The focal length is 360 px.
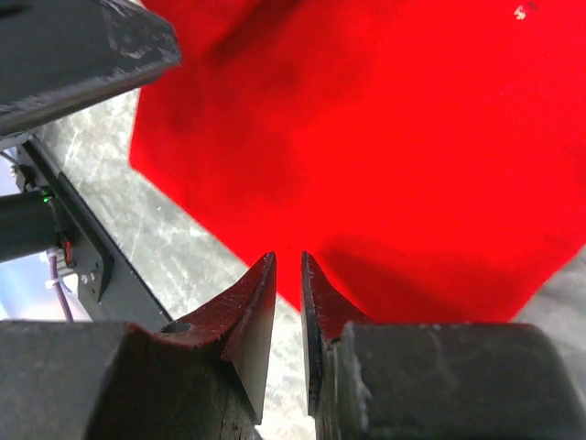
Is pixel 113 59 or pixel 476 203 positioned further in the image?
pixel 476 203

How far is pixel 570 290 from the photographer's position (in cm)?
11.6

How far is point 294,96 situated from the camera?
160 mm

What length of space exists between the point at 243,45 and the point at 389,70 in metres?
0.07

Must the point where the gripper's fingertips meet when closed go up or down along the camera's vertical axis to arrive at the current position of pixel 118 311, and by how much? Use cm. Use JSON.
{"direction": "down", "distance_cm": 7.3}

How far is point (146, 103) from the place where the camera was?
0.22 metres

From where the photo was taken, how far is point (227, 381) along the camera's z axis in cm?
6.1

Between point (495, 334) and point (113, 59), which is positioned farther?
point (113, 59)

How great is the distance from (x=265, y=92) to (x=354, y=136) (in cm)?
5.0

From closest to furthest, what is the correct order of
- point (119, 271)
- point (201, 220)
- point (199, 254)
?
point (201, 220)
point (199, 254)
point (119, 271)

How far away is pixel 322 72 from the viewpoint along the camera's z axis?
14.9 centimetres

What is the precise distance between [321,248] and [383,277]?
0.107ft

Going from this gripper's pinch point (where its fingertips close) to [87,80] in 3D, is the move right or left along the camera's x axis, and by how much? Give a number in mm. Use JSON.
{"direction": "left", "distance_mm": 51}

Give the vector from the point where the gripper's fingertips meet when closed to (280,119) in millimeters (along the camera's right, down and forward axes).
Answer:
(-4, -64, 19)

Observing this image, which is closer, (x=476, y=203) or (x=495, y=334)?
(x=495, y=334)

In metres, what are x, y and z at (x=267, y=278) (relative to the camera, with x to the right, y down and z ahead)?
(-0.011, 0.020, 0.119)

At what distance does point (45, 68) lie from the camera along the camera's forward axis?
0.09 meters

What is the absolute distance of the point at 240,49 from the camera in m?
0.17

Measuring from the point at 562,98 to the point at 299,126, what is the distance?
97 mm

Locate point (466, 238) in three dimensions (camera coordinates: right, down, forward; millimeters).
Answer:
(60, 7, 129)

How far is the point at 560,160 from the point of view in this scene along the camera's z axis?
0.11m

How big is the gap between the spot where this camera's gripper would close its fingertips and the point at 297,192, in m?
0.04

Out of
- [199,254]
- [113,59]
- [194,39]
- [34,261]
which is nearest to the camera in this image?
[113,59]

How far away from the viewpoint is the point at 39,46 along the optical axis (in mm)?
88

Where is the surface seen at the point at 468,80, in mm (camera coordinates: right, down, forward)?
(55, -46, 118)

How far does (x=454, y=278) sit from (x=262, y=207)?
0.10 metres

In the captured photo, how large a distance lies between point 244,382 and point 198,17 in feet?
0.52
